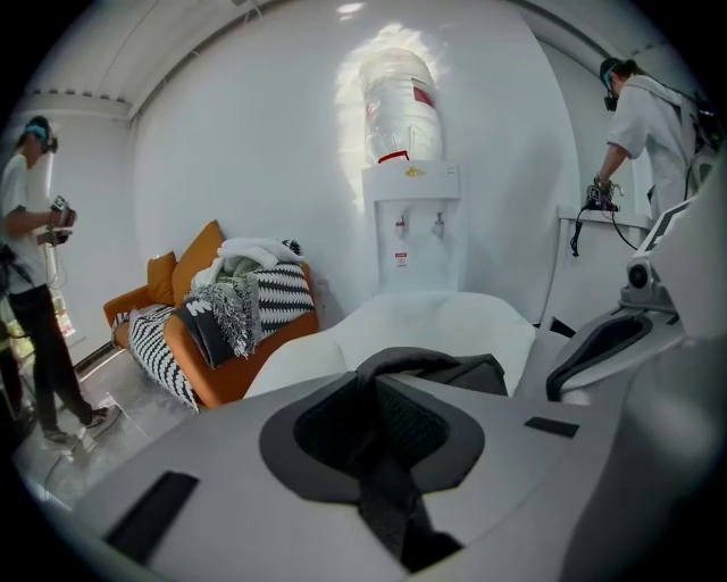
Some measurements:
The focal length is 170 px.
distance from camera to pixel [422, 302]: 15.1 inches
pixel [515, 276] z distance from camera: 29.4 inches
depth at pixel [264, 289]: 18.9 inches
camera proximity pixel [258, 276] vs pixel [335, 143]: Pixel [258, 276]
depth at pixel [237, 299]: 15.0 inches
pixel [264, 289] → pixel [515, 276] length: 45.0 inches
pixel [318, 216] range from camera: 30.1 inches
